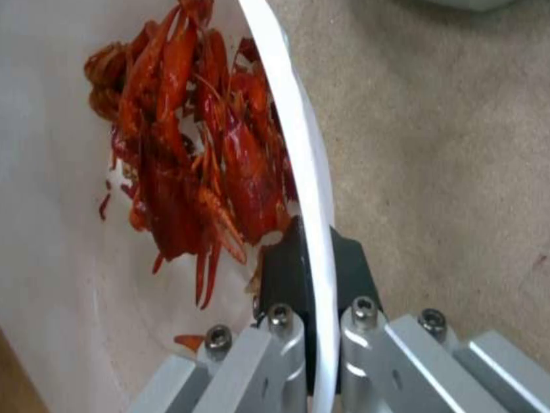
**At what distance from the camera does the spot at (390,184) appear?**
Its depth is about 74.6 centimeters.

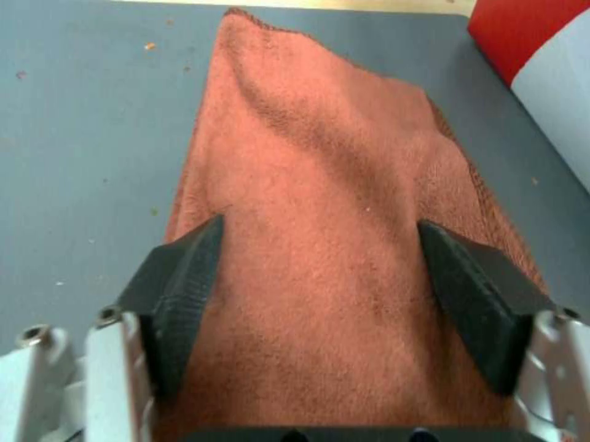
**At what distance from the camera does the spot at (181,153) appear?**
Its depth is about 15.3 centimeters.

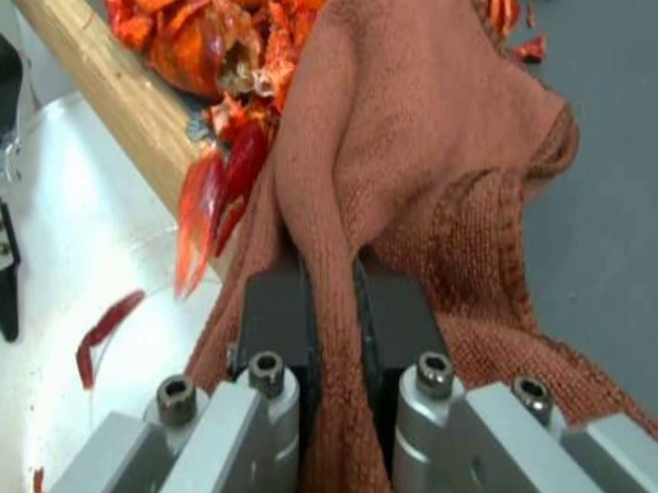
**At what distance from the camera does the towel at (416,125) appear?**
Its depth is about 13.4 centimeters.

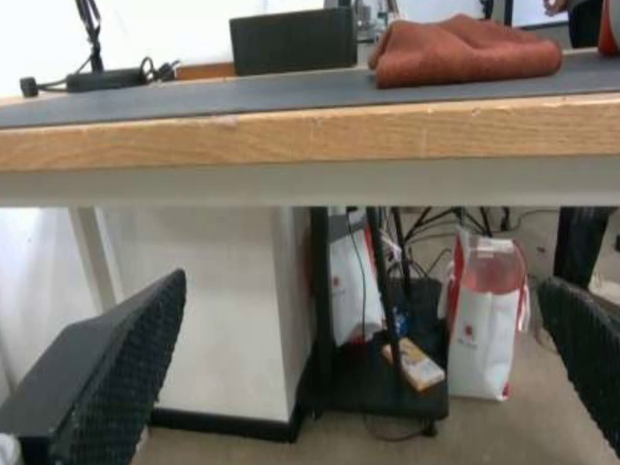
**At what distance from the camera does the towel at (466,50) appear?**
Its depth is about 32.9 centimeters.

